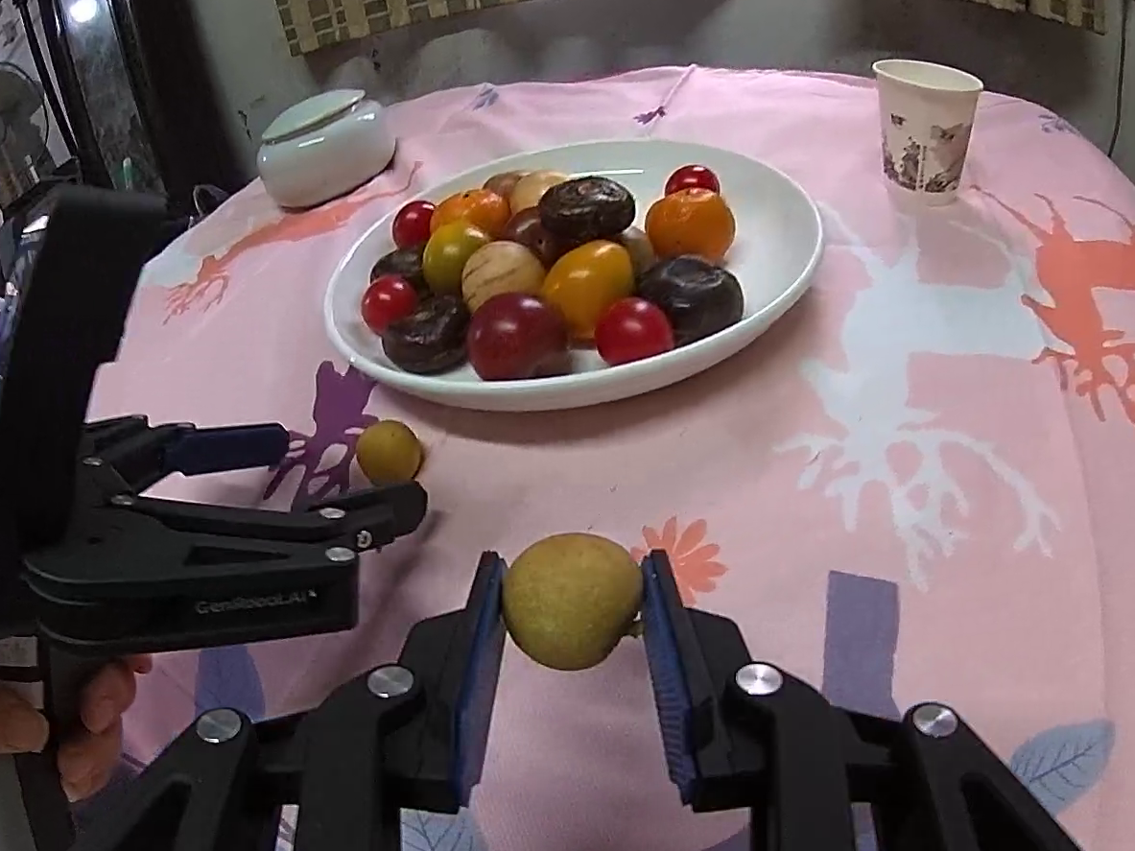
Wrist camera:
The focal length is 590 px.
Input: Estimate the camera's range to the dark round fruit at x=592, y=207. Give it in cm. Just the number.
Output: 24
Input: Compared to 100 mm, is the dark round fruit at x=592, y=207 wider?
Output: no
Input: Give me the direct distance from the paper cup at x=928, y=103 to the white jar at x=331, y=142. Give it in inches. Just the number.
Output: 18
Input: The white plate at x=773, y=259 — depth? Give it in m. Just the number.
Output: 0.27
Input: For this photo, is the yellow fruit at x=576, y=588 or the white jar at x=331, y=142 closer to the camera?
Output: yellow fruit
